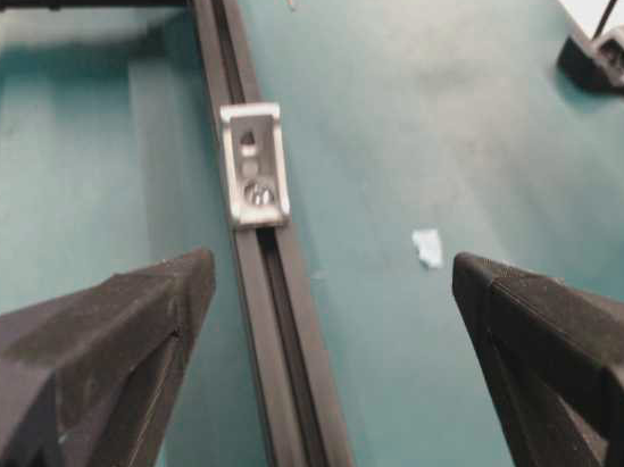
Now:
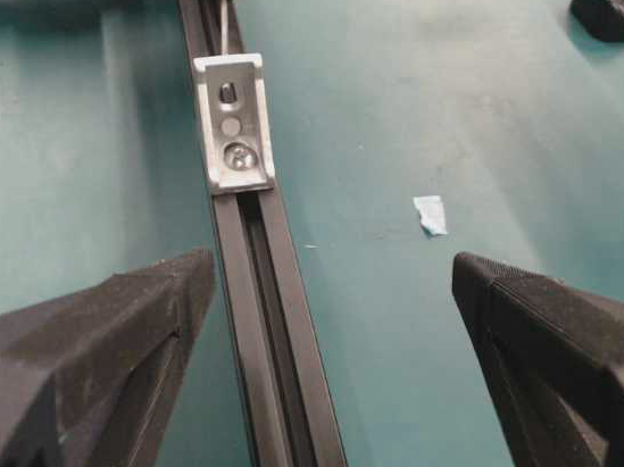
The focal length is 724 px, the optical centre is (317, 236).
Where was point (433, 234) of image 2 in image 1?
[430, 267]
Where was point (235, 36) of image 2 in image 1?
[254, 88]
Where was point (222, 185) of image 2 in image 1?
[242, 221]
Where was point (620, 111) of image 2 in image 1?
[602, 157]
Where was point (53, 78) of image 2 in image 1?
[85, 121]
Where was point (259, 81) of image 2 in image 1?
[277, 130]
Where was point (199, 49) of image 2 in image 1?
[221, 98]
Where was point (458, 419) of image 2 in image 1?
[452, 434]
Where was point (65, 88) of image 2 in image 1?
[95, 130]
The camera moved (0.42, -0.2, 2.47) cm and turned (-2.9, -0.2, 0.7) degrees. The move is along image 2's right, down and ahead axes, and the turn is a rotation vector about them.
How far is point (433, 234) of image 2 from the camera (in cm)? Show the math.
Same point in image 1: (430, 267)
Lens distortion: small
Without the rotation = (430, 267) rotated by (2.9, 0.2, -0.7) degrees = (433, 229)
Disparity in y = 229 − 234 = -5 px, too small to triangulate
Estimated depth ≈ 25.2 cm
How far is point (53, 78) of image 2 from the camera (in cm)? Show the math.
Same point in image 1: (85, 121)
Lens distortion: small
Without the rotation = (85, 121) rotated by (2.9, 0.2, -0.7) degrees = (84, 86)
Disparity in x = 84 − 53 = 31 px
Pixels from centre = 84 − 317 = -233 px
Depth = (focal length × move right − pixels from centre × move ahead) / disparity = (724 × 0.42 − (-233) × 2.47) / 31 = (304.08 − (-575.51)) / 31 = 879.59 / 31 = 28.4 cm
